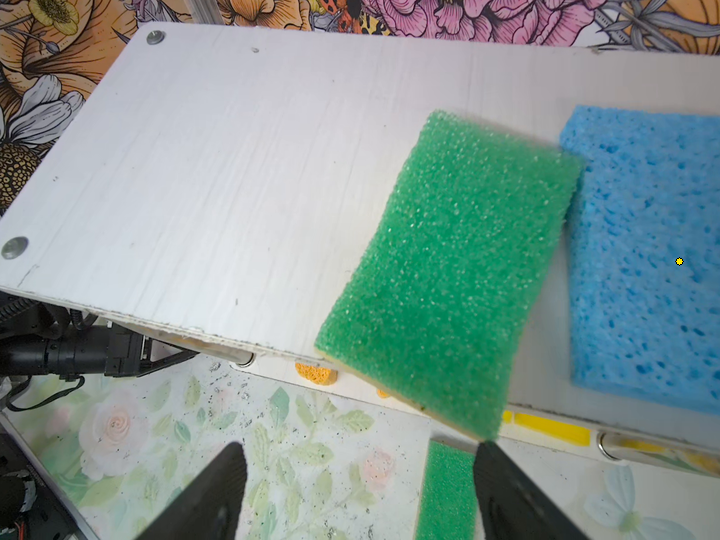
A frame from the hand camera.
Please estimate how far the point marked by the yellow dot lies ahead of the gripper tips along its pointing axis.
Around 42 millimetres

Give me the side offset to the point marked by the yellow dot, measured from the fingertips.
Right 120 millimetres

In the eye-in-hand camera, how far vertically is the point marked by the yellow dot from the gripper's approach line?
Up 45 millimetres

